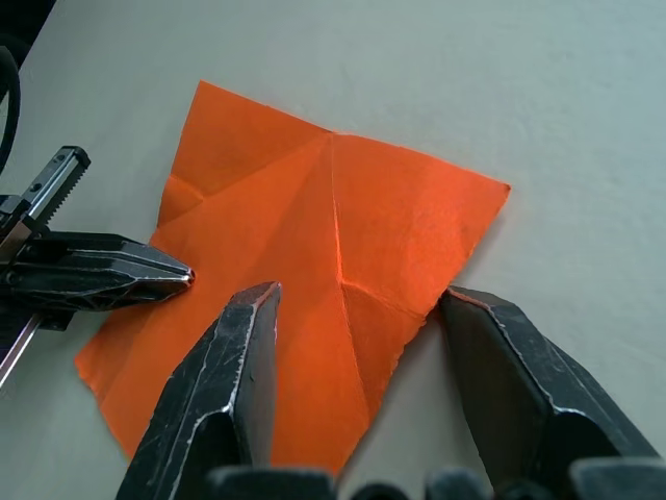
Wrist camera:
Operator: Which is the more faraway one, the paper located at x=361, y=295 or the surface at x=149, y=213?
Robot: the surface at x=149, y=213
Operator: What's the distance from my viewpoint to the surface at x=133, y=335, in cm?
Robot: 17.9 centimetres
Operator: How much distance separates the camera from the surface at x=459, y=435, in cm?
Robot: 9.5 centimetres
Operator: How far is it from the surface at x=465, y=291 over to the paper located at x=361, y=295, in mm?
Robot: 26 millimetres
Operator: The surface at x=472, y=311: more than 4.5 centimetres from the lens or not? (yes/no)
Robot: yes
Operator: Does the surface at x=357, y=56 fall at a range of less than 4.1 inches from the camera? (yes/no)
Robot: no
